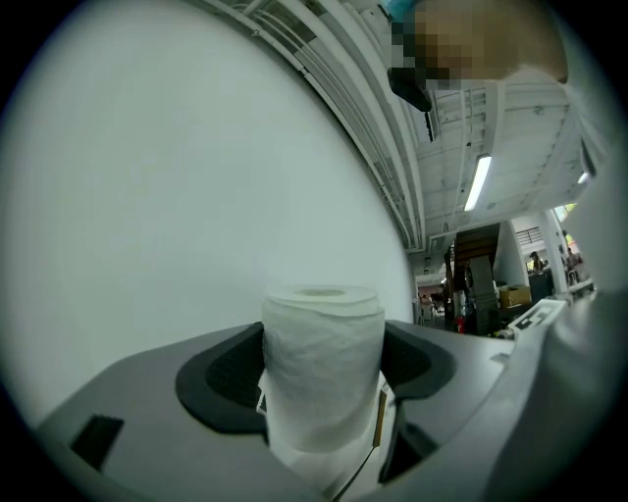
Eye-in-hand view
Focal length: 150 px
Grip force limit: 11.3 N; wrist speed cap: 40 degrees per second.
depth of the spot at 364,202
(Unit: centimetres) Digits only.
105.1

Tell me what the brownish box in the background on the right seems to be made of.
It seems to be made of cardboard.

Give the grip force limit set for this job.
11.3 N

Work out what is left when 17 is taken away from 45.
Taking 17 away from 45 leaves 28.

Range to the spot at 239,235 in centimetres? Digits only.
25.9

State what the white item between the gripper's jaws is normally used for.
Wiping or cleaning up

Is distance camera to the spot at 343,131 smaller than 200cm? (yes/no)
Yes

Need the farther of the spot at 235,269 and the roll at 321,363 from the camera.
spot at 235,269

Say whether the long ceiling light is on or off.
The long ceiling light is on.

